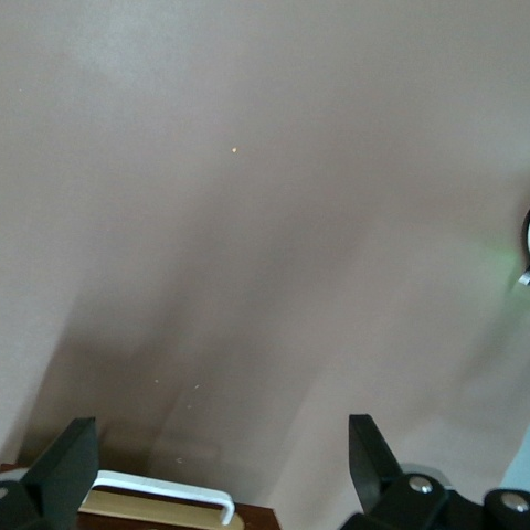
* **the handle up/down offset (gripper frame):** Down: 18.0 cm.
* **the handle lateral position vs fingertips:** Left: 12.5 cm.
